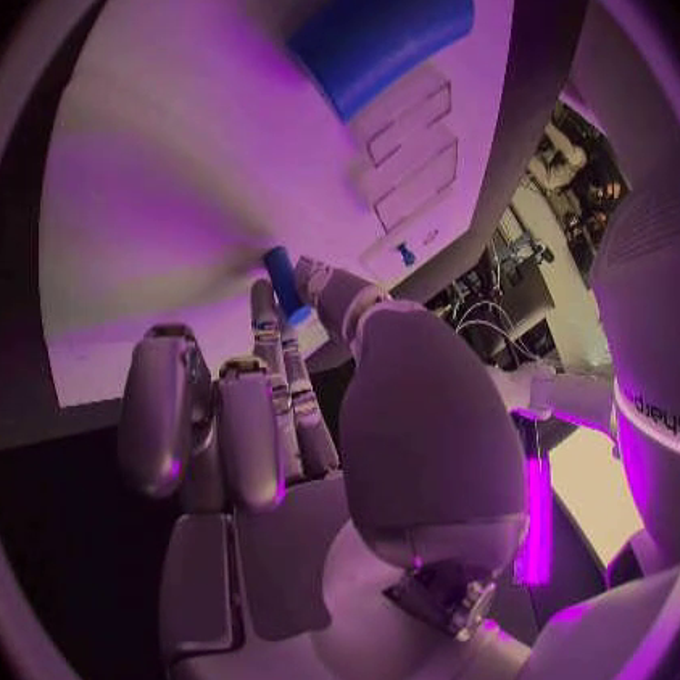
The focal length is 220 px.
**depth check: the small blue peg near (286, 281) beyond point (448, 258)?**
No

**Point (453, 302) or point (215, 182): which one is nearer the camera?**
Point (215, 182)

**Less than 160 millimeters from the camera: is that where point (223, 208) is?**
Yes

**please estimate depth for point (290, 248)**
151 millimeters

